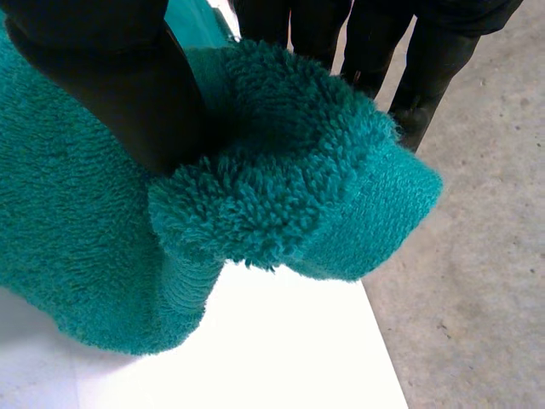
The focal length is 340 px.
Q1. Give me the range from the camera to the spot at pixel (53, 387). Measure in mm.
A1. approximately 168 millimetres

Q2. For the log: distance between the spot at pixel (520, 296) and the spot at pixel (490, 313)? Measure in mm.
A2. approximately 50 millimetres

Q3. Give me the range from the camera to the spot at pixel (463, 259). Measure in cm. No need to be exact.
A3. approximately 56 centimetres

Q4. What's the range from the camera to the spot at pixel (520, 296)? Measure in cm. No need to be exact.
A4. approximately 52 centimetres

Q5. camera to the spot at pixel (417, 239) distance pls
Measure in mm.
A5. approximately 604 millimetres

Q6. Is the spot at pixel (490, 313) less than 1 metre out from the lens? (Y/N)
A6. Y

